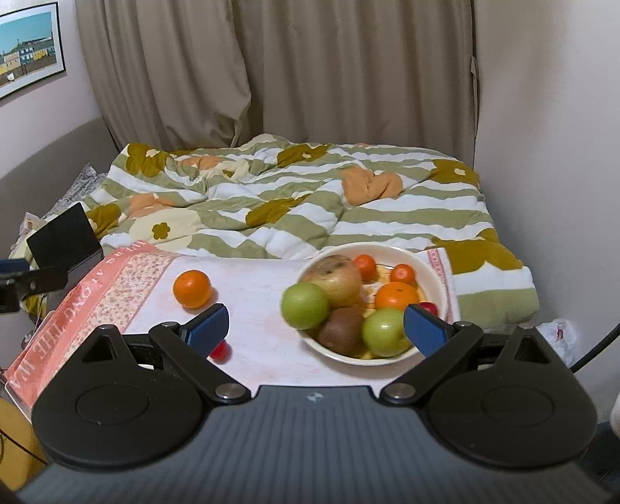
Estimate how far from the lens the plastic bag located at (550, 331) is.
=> ~52.7 centimeters
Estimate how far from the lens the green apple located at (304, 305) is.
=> ~29.8 centimeters
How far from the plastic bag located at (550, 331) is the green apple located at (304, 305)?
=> ~67.9 centimeters
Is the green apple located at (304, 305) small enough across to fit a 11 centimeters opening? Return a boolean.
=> true
